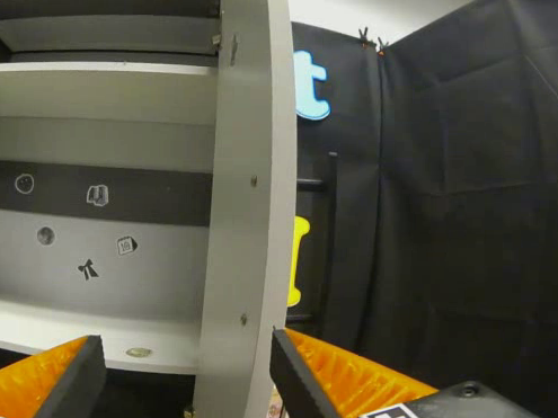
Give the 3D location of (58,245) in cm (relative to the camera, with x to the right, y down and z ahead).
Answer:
(-44.3, 9.5, 63.8)

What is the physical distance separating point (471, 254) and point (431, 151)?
380mm

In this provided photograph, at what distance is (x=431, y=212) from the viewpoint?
1057mm

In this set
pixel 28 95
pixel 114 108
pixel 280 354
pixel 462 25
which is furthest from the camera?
pixel 462 25

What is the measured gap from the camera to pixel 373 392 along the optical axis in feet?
0.32

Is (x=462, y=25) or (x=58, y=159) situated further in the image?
(x=462, y=25)

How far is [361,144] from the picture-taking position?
1199 mm

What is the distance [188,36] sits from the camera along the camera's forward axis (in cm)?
61.7

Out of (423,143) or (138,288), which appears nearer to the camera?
(138,288)

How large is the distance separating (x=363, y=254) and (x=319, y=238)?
0.18m

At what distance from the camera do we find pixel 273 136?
195mm

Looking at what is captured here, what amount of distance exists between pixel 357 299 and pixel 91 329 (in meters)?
0.87

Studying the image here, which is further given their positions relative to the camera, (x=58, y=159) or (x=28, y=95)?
(x=58, y=159)

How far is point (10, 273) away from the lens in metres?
0.60

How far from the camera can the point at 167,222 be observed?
711mm

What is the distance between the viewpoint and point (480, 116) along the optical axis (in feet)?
3.03

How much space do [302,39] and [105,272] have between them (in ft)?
3.54

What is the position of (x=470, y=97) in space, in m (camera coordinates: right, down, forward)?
(0.612, -0.351, 0.954)

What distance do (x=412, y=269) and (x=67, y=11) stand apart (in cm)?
115.8

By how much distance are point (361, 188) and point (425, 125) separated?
1.054 feet

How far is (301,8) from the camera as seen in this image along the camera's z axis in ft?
4.12

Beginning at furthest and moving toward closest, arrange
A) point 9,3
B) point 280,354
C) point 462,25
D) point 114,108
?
point 462,25 → point 114,108 → point 9,3 → point 280,354

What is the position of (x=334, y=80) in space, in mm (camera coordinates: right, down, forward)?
(215, -497, 1195)
